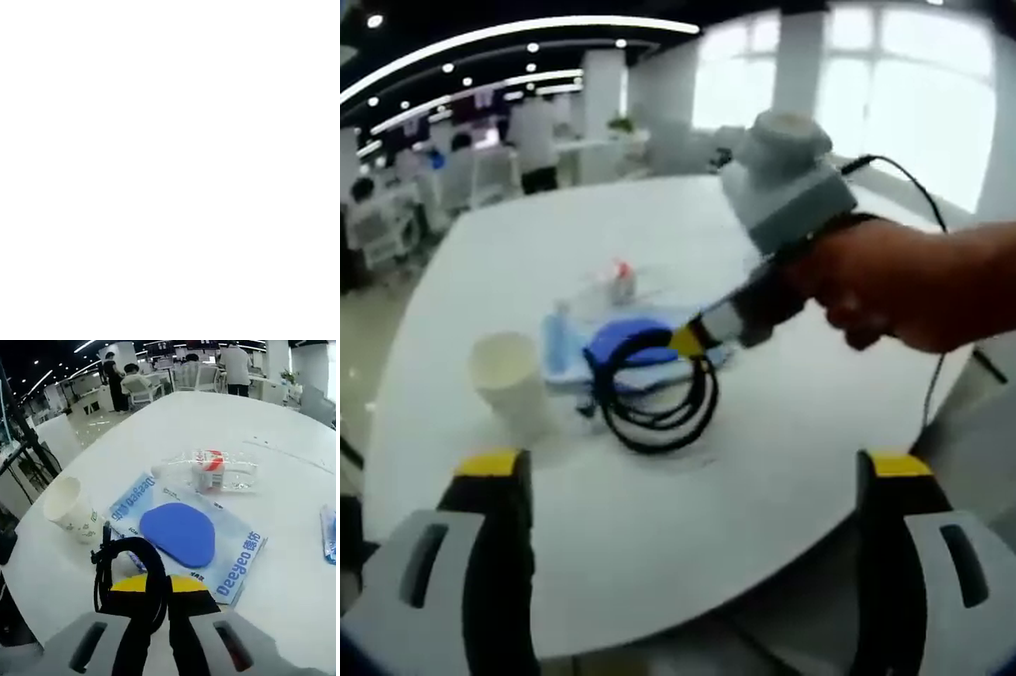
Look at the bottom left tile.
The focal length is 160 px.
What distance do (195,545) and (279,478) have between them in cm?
21.9

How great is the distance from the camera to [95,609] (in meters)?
0.151

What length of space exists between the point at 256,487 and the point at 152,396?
8.504 ft

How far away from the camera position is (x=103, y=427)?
103.16 inches

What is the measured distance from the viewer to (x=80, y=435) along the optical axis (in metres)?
2.649

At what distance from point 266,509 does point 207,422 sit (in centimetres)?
34.2

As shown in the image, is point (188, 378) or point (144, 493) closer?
point (144, 493)

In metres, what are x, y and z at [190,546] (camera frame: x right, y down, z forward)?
(0.027, 0.046, 0.184)

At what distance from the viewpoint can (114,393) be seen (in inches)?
100.81

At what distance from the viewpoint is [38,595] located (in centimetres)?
16.1

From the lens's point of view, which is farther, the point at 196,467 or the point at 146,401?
the point at 146,401

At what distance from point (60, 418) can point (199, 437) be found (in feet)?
5.804

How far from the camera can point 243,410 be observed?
0.488 meters

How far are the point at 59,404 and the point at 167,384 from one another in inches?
153.74

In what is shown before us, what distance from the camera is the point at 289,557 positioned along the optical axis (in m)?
0.161

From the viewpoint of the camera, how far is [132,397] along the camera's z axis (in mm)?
2177

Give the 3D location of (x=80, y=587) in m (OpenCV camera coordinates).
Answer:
(-0.120, 0.112, 0.173)

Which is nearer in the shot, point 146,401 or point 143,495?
point 143,495

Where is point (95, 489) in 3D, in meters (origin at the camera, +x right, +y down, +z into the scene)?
(-0.148, -0.037, 0.294)

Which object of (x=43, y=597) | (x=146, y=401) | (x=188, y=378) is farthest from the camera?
(x=146, y=401)

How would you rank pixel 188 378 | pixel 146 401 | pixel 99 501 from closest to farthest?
pixel 99 501, pixel 188 378, pixel 146 401

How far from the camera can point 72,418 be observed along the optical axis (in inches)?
155.05
